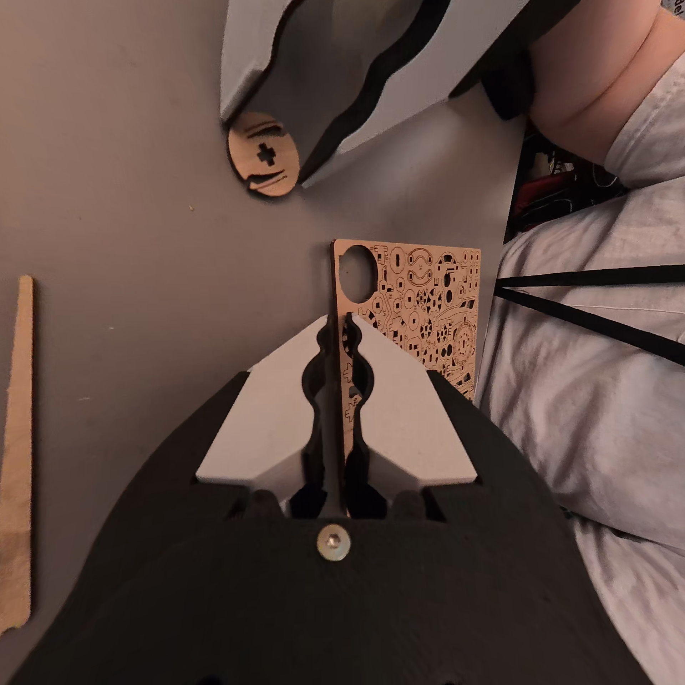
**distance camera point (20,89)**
About 76 mm

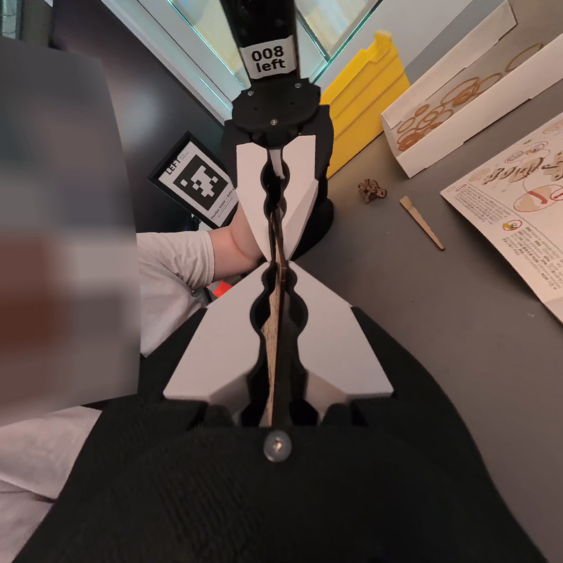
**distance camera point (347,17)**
About 2000 mm

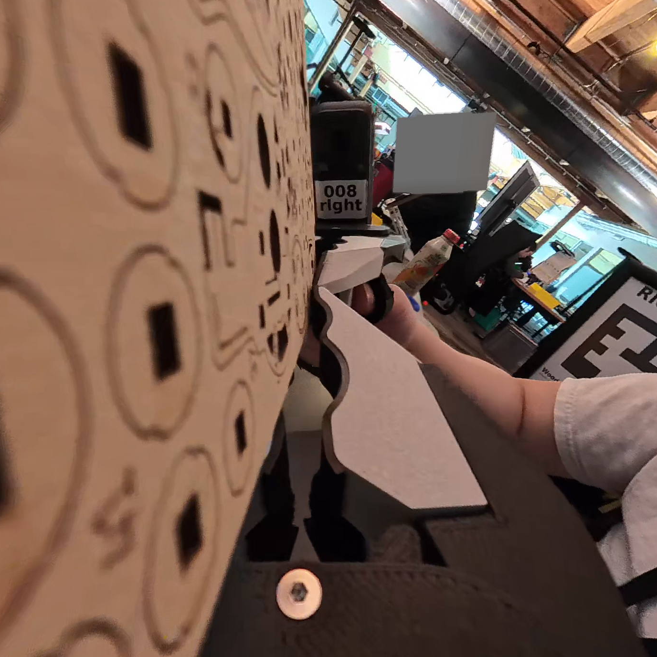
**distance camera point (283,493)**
About 230 mm

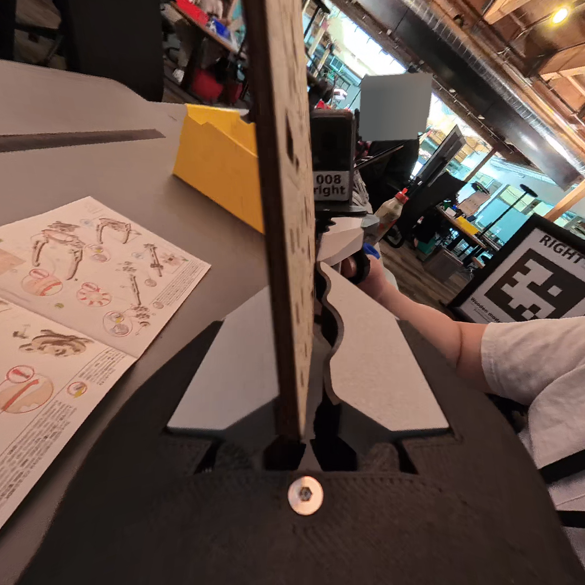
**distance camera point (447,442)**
About 60 mm

